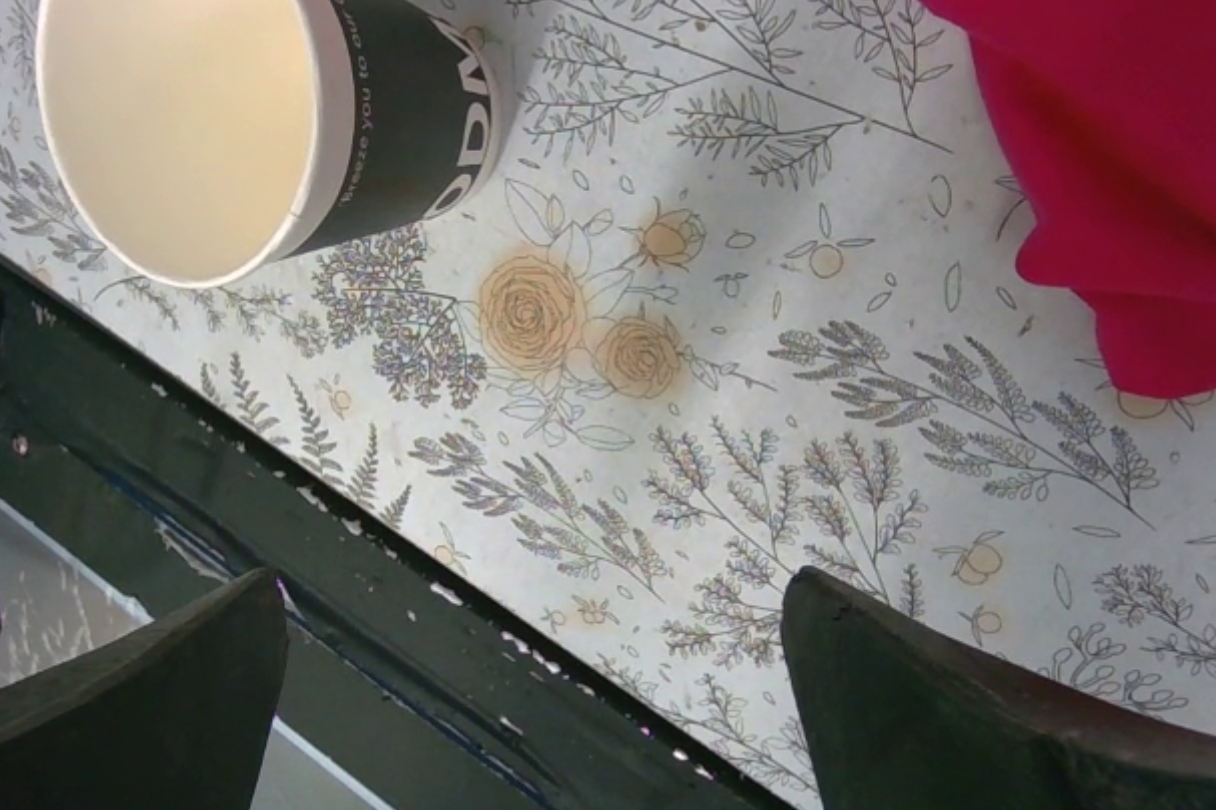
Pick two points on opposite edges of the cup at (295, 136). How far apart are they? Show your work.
Physical size: about 12.7 cm
Endpoints: (47, 136), (501, 136)
Size in pixels = 501 - 47 = 454 px
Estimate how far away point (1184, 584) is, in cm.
23.4
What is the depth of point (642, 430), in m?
0.291
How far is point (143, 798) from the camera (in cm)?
9.5
